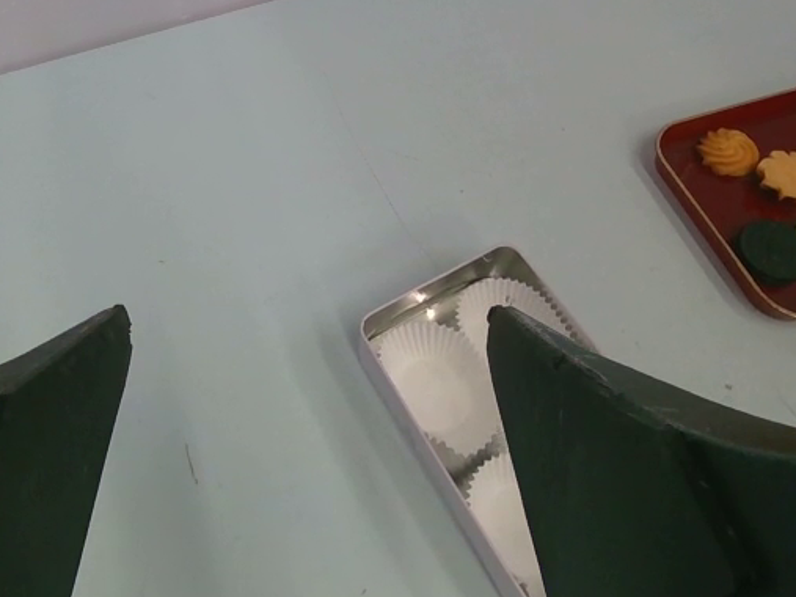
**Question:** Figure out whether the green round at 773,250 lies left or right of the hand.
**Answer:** right

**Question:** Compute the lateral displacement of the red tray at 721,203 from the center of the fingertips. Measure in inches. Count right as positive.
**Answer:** 11.6

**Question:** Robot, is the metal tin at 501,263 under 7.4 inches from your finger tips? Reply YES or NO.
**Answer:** NO

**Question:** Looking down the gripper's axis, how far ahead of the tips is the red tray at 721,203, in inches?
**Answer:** 8.7

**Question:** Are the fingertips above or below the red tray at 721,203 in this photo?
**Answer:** below

